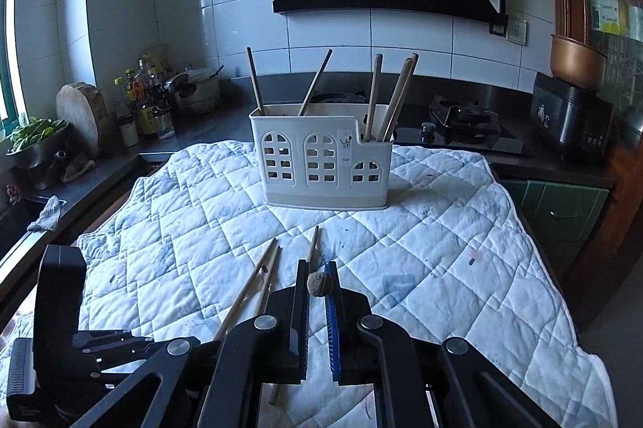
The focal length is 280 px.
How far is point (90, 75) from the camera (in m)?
0.73
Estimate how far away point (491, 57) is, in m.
0.85
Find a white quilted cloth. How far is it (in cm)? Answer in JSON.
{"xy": [448, 262], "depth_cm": 30.6}
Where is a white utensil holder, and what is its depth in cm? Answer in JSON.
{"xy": [314, 162], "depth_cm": 37.8}
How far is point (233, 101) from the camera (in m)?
1.14
